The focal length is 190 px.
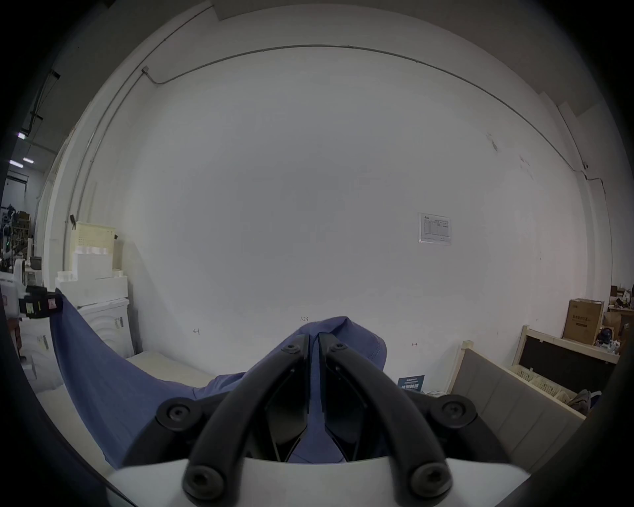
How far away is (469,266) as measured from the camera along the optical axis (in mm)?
877

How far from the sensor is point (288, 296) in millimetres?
908

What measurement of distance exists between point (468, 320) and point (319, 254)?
1001mm

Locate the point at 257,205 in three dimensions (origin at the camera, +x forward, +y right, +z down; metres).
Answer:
(0.939, -0.318, -0.256)

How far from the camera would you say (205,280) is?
3.053ft

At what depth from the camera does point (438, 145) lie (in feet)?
3.011

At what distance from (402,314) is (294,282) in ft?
1.901

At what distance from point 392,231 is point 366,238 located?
0.143 m

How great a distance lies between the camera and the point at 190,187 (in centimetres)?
96.7

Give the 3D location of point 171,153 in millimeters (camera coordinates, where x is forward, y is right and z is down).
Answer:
(994, -1092, -755)

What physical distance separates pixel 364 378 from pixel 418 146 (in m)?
1.268

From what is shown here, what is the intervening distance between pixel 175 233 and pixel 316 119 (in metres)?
1.115

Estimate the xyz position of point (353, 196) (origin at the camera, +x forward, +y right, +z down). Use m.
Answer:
(0.922, 0.187, -0.296)

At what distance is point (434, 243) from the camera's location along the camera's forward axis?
895mm

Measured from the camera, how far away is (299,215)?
0.928 m

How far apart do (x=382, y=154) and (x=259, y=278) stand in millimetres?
957

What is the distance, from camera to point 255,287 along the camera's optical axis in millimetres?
917

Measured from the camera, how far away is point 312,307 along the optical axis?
901 millimetres
